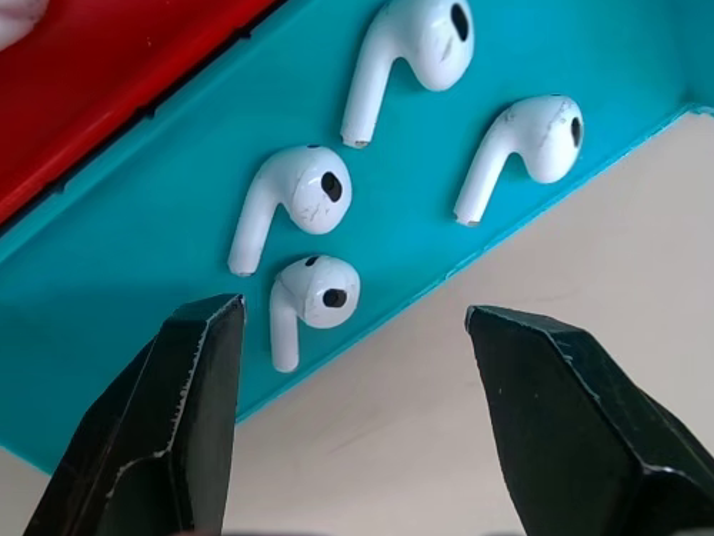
Along the camera's viewing axis, pixel (x=541, y=122) is 0.110 metres out.
Between pixel (x=384, y=85) and pixel (x=109, y=433), the lens is nearest to pixel (x=109, y=433).
distance from pixel (x=541, y=122) to pixel (x=384, y=85) is roughly 0.031 metres
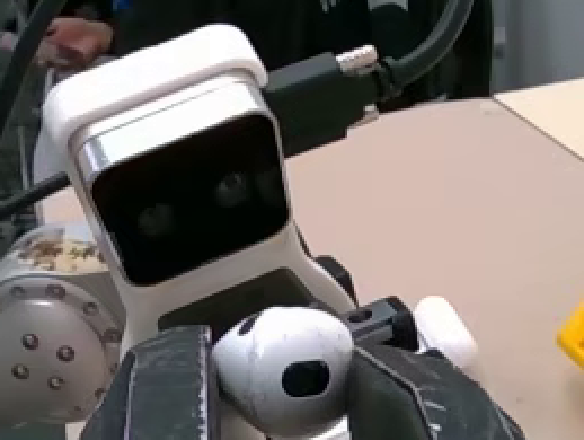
Along the camera's viewing axis, pixel (x=43, y=247) is 0.276 metres out.
Between pixel (x=21, y=326) and pixel (x=330, y=289), the lens is nearest to pixel (x=330, y=289).
distance from pixel (x=21, y=326) to pixel (x=77, y=362) is roughly 0.021 metres
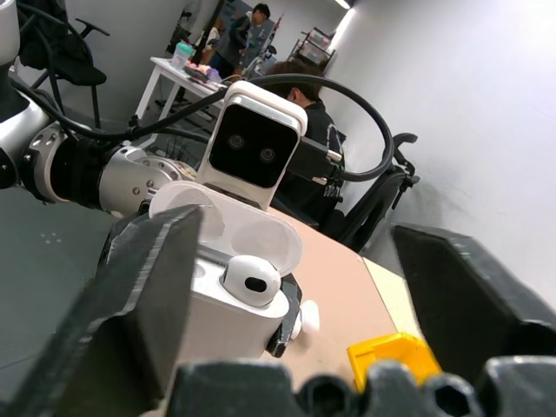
Along the camera's viewing axis, pixel (x=440, y=247) is 0.077 metres out.
Between pixel (x=183, y=321) and pixel (x=392, y=348), the lens is nearest to pixel (x=183, y=321).
distance from pixel (x=183, y=321) to pixel (x=440, y=247) is roughly 0.064 metres
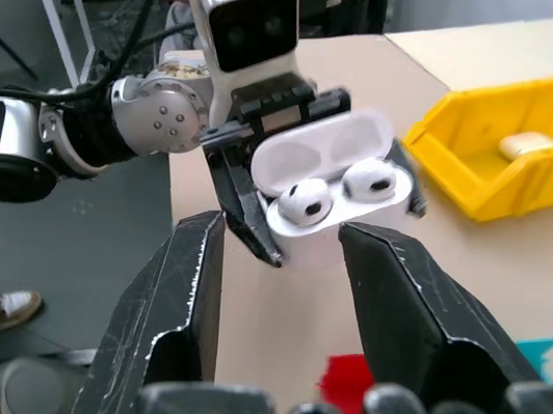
Along the camera's viewing axis, pixel (x=426, y=311) is 0.065 metres out.
Between pixel (x=300, y=84) and pixel (x=37, y=152), the lens is nearest to pixel (x=300, y=84).
distance from pixel (x=166, y=109) to pixel (x=37, y=152) is roughly 0.104 metres
